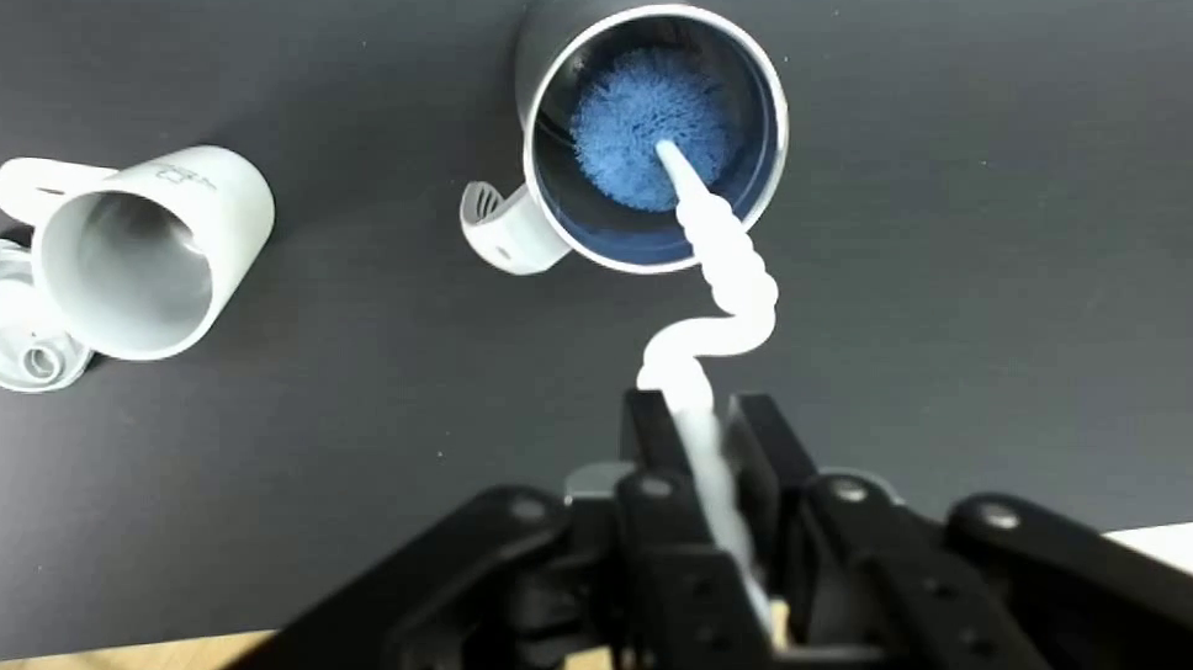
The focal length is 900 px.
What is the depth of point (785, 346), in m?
0.570
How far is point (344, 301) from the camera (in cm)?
55.3
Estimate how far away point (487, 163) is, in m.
0.520
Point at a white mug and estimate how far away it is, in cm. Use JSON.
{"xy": [154, 232], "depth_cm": 51.0}
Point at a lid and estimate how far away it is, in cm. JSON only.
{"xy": [11, 343], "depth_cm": 54.6}
